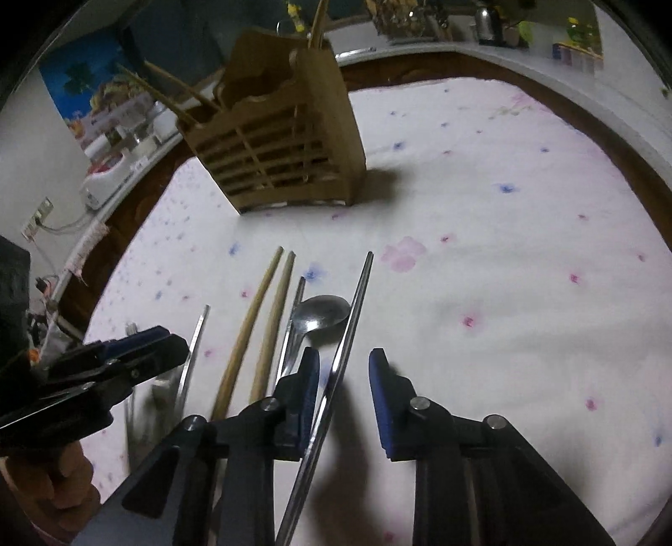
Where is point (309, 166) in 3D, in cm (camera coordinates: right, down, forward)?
(-2.6, -9.9, 19.6)

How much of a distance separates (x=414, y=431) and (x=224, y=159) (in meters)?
0.255

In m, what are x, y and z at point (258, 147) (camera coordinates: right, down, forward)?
(-0.071, -0.119, 0.189)

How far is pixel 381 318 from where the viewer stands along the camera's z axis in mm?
147

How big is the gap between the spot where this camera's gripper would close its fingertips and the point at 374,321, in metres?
0.031

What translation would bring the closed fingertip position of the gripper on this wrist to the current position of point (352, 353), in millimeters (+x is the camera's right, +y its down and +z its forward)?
(5, 0, 11)

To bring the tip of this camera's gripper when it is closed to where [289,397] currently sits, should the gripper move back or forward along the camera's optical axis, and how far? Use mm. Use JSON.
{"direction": "back", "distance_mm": 43}

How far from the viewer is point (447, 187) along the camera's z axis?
192mm

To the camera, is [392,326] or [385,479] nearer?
[385,479]

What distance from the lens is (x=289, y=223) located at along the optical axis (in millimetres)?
227

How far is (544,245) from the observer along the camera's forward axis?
0.439 ft

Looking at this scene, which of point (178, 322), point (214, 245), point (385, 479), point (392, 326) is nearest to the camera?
point (385, 479)

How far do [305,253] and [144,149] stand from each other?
161.8 centimetres

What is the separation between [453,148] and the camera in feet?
0.734

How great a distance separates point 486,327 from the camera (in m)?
0.123

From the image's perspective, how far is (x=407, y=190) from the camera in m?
0.204

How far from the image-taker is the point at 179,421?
0.474 feet

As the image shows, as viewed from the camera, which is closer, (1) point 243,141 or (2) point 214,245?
(1) point 243,141

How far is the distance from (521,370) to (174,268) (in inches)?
13.17

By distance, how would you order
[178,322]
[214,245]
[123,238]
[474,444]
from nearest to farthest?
[474,444] < [178,322] < [214,245] < [123,238]

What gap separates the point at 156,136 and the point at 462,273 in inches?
72.62

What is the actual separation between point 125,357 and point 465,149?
1.094 ft

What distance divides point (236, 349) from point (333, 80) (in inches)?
8.58

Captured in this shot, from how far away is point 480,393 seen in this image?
0.105 metres

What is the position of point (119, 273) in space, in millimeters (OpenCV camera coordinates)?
(-404, -26, 341)

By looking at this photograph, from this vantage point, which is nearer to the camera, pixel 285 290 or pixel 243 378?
pixel 243 378

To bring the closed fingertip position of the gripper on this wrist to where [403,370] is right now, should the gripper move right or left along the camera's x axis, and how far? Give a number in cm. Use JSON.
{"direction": "right", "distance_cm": 3.1}
